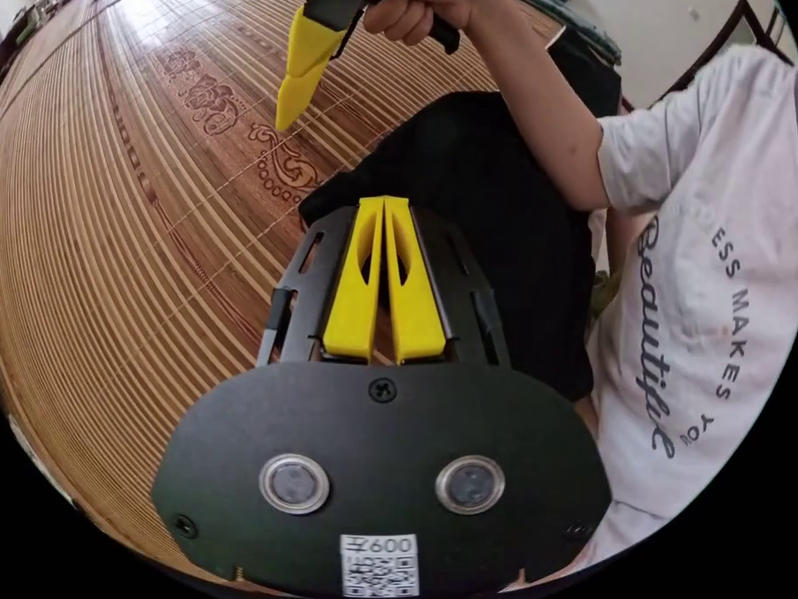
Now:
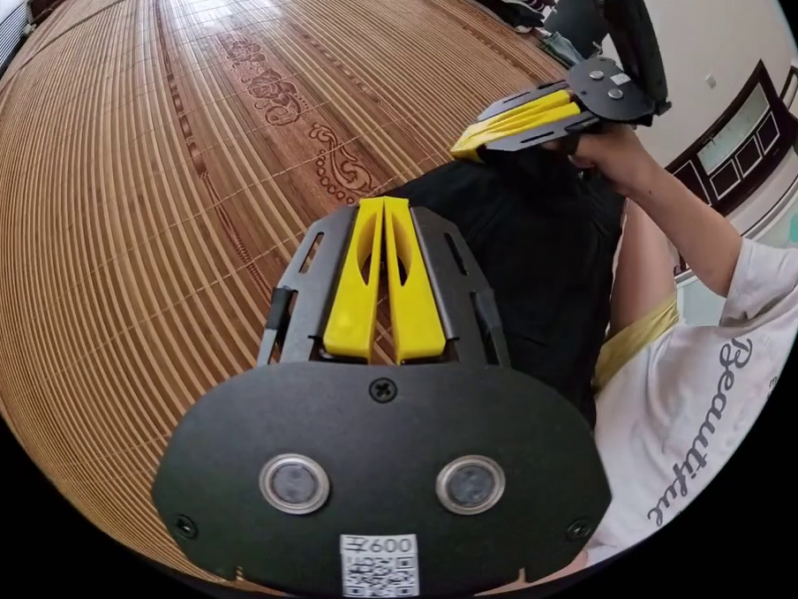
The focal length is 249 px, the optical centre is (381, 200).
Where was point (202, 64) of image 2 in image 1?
[142, 88]
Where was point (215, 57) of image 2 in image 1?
[154, 76]
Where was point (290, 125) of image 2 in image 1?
[229, 130]
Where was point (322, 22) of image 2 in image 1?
[258, 9]
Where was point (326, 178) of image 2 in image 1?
[269, 180]
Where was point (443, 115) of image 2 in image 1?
[394, 84]
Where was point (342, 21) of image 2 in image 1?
[280, 3]
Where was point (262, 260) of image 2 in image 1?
[219, 277]
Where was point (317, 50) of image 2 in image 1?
[252, 41]
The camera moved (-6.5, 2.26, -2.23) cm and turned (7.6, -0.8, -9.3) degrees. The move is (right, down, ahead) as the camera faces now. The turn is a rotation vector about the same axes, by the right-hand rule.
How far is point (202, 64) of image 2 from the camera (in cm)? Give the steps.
Same point in image 1: (142, 88)
Lens distortion: too large to triangulate
Estimated depth ≈ 36.9 cm
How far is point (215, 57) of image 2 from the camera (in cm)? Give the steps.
Same point in image 1: (154, 76)
Lens distortion: too large to triangulate
Estimated depth ≈ 38.6 cm
